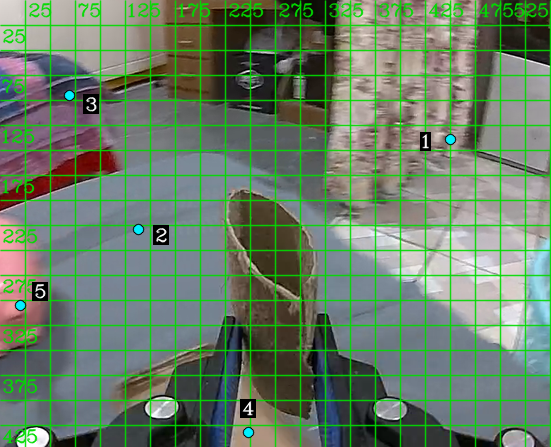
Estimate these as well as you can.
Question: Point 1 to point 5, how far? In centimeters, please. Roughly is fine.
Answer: My estimate is 163 cm.

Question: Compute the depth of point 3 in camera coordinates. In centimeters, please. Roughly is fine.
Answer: Roughly 106 cm from the viewpoint.

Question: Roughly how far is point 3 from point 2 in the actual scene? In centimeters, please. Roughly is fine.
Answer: My estimate is 92 cm.

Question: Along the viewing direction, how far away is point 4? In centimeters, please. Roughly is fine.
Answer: Point 4 sits about 20 cm away.

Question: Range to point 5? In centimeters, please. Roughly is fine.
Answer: The camera is 22 cm from point 5.

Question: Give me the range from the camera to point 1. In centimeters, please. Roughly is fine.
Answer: Somewhere near 156 cm.

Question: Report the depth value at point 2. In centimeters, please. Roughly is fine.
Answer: That's 35 cm.

